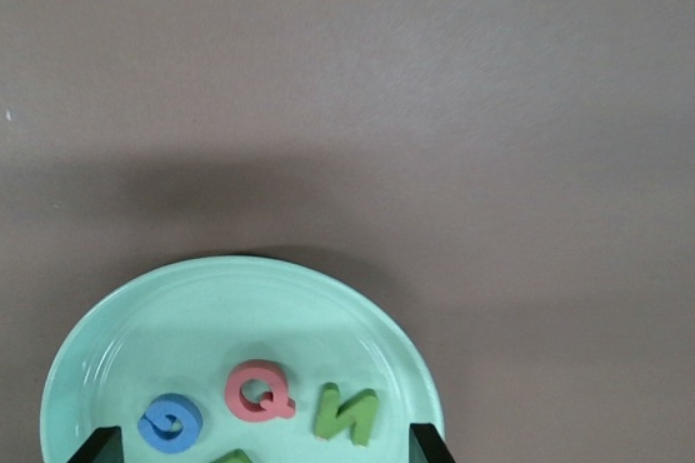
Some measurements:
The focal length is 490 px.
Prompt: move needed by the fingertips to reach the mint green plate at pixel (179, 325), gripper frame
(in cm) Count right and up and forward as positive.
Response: [-4.8, +1.5, +8.3]

